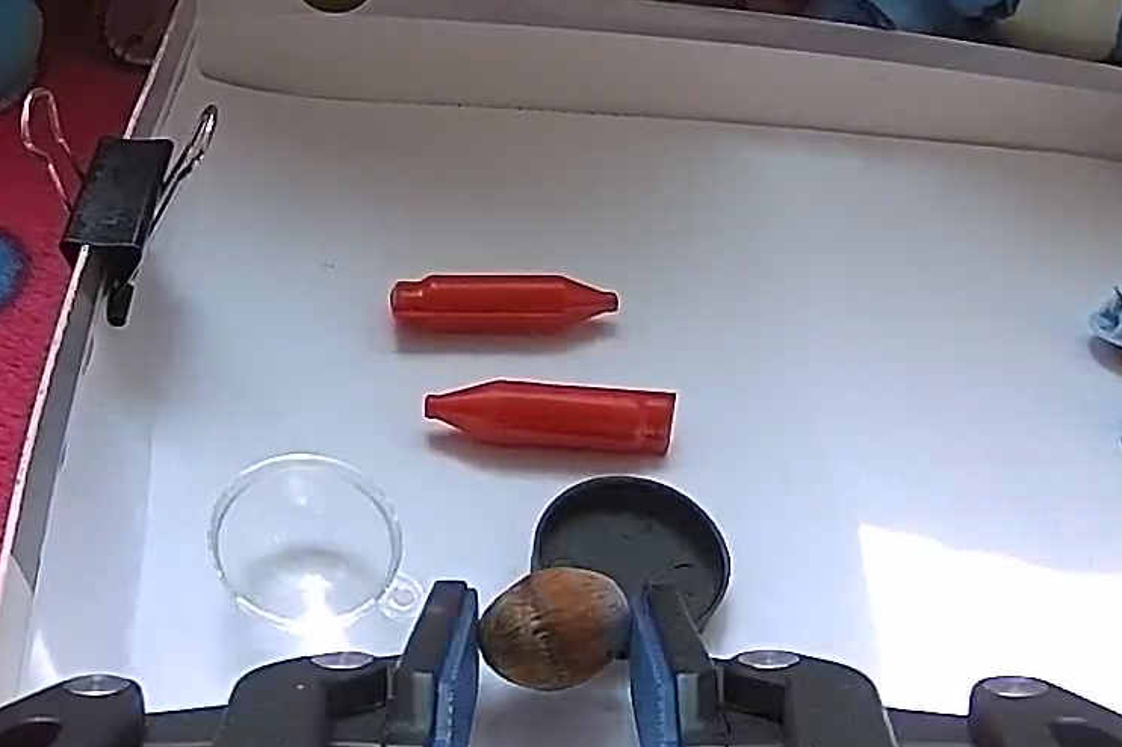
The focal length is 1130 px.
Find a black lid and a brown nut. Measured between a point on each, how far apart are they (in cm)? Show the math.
Black lid: pixel (638, 533), depth ≈ 19.5 cm
Brown nut: pixel (554, 628), depth ≈ 16.2 cm
Gap in the image plane ≈ 1.7 cm
Depth gap = 19.5 - 16.2 = 3.3 cm
Total distance = √(gap in the image plane² + depth gap²) = √(1.7² + 3.3²) = 3.7 cm
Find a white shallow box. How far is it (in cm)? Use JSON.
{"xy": [865, 247], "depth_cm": 27.3}
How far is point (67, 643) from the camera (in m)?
0.15
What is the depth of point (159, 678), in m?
0.16
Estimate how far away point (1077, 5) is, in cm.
30.9
